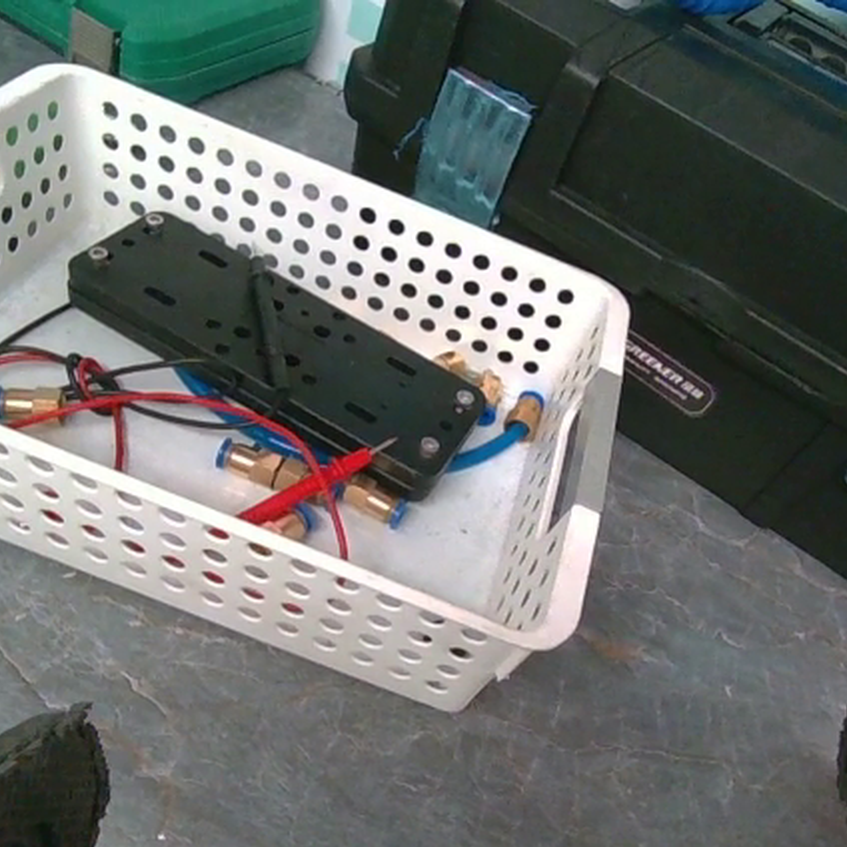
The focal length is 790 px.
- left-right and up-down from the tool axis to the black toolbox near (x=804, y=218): 5.8 inches right; 0.9 inches up.
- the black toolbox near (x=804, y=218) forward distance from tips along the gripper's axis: 10.4 inches.
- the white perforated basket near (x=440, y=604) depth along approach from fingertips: 5.2 inches.
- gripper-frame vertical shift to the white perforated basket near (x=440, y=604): 2.9 inches down.
